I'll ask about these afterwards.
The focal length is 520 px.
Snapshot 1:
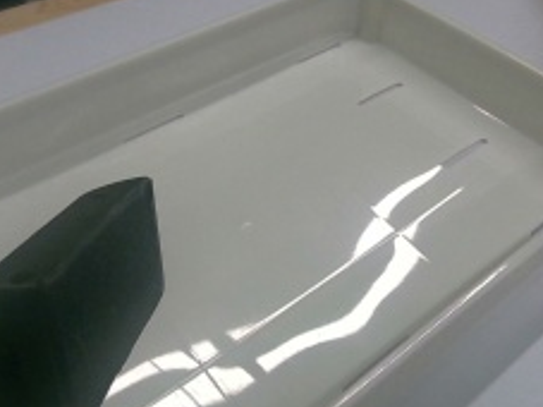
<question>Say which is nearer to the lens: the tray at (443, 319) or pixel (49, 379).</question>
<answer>pixel (49, 379)</answer>
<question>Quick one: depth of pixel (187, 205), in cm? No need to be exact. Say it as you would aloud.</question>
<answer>twenty-five centimetres</answer>
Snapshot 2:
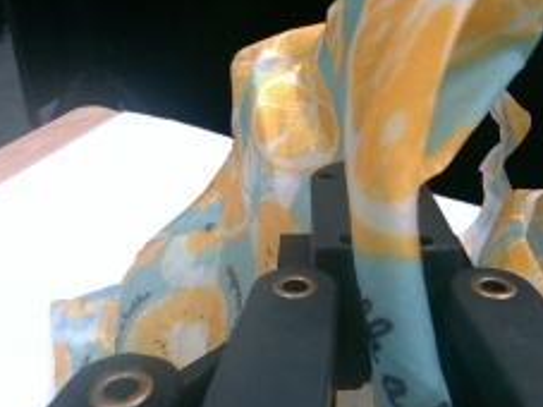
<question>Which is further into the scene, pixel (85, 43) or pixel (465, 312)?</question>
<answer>pixel (85, 43)</answer>
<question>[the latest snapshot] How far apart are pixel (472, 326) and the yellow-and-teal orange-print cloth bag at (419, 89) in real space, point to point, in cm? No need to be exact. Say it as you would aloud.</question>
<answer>three centimetres</answer>
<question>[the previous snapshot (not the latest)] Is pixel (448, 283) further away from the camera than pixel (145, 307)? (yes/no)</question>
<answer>yes</answer>
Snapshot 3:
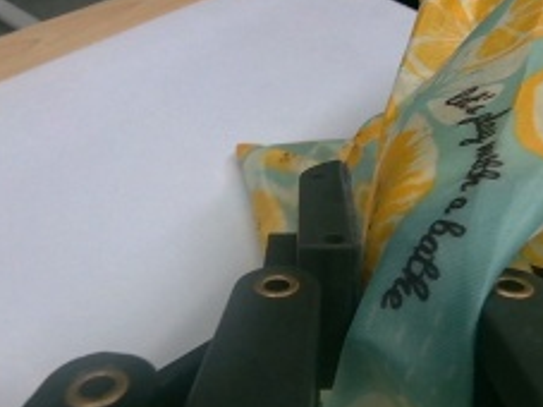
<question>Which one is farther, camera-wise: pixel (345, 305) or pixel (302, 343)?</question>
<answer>pixel (345, 305)</answer>
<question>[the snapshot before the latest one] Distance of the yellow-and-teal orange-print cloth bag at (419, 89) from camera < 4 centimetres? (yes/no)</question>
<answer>no</answer>
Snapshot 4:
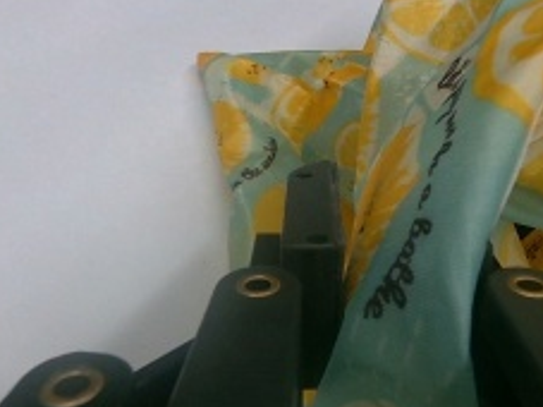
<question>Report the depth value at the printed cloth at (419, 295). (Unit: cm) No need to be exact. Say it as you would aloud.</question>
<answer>eight centimetres</answer>
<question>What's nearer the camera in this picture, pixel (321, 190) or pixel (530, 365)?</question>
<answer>pixel (530, 365)</answer>
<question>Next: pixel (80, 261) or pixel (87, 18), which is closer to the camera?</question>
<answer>pixel (80, 261)</answer>
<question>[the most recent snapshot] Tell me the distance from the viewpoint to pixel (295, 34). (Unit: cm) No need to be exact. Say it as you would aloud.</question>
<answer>twenty-nine centimetres</answer>
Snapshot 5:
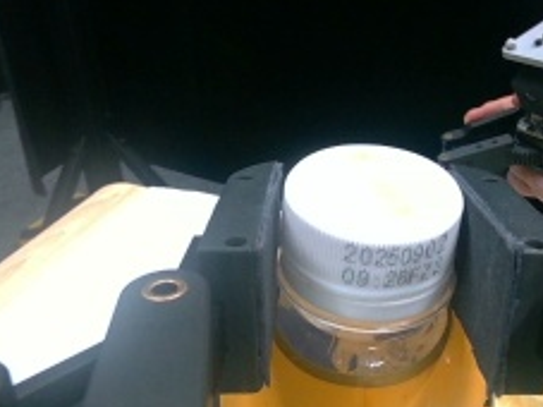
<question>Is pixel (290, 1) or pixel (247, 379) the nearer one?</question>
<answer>pixel (247, 379)</answer>
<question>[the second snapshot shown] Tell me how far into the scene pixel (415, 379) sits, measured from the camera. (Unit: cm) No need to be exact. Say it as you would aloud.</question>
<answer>seven centimetres</answer>
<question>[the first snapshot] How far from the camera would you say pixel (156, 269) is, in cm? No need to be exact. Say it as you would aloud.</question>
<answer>ten centimetres</answer>
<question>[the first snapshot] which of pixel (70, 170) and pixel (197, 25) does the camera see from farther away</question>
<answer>pixel (197, 25)</answer>
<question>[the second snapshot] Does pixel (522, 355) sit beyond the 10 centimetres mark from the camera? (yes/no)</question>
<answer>no</answer>
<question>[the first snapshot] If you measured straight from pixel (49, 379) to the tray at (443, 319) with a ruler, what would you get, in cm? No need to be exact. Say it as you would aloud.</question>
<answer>thirteen centimetres</answer>
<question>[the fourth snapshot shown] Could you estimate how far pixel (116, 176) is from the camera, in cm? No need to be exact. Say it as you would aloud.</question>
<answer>twenty-one centimetres</answer>
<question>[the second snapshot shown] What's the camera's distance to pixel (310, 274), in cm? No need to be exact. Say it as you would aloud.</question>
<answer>eight centimetres</answer>
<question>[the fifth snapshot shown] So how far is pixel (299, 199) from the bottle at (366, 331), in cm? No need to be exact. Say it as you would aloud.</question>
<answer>three centimetres</answer>
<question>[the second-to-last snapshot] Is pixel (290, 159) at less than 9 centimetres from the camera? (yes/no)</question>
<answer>no</answer>
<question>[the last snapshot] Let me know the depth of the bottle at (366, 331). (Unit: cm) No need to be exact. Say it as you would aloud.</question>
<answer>nine centimetres</answer>
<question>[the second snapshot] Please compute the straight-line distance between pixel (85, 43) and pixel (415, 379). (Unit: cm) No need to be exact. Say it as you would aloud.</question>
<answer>one hundred fifty-six centimetres</answer>
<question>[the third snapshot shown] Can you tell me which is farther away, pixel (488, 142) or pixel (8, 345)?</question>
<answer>pixel (8, 345)</answer>
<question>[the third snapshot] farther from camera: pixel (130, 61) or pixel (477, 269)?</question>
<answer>pixel (130, 61)</answer>
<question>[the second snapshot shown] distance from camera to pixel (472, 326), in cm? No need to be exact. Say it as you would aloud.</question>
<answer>seven centimetres</answer>
